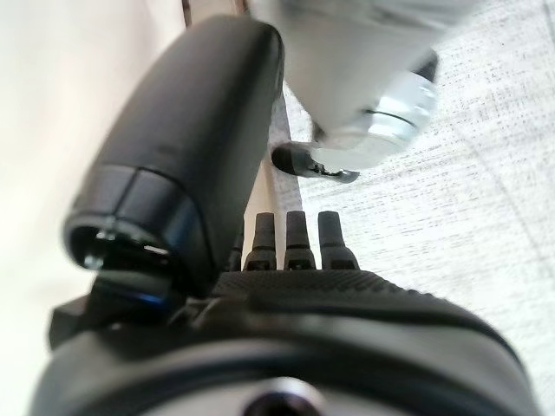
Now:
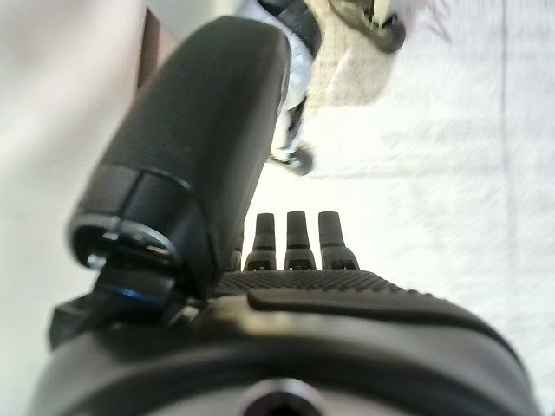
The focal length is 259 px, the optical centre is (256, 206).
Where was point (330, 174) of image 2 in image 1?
[378, 177]
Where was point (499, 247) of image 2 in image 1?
out of view
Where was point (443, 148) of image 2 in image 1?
[488, 125]
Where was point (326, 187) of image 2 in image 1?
[377, 191]
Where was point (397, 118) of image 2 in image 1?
[433, 106]
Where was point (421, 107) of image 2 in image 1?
[455, 89]
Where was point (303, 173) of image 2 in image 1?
[351, 181]
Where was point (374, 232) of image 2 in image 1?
[437, 225]
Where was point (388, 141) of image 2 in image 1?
[429, 131]
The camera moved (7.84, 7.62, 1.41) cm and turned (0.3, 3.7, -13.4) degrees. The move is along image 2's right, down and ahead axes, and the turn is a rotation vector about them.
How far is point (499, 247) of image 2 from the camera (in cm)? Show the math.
Same point in image 1: out of view, so can't triangulate
Depth by eye ≈ 58.7 cm
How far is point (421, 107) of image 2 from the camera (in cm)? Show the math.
Same point in image 1: (455, 89)
Lens distortion: small
With the camera's turn undone = (455, 89) rotated by (-0.3, -3.7, 13.4) degrees = (449, 141)
Disparity in y = 141 - 107 = 34 px
Pixels from centre = 141 - 206 = -65 px
Depth = (focal length · move down - pixels from centre · move ahead) / disparity = (259 · 7.62 - (-65) · 1.41) / 34 = (1973.58 - (-91.65)) / 34 = 2065.23 / 34 = 60.7 cm
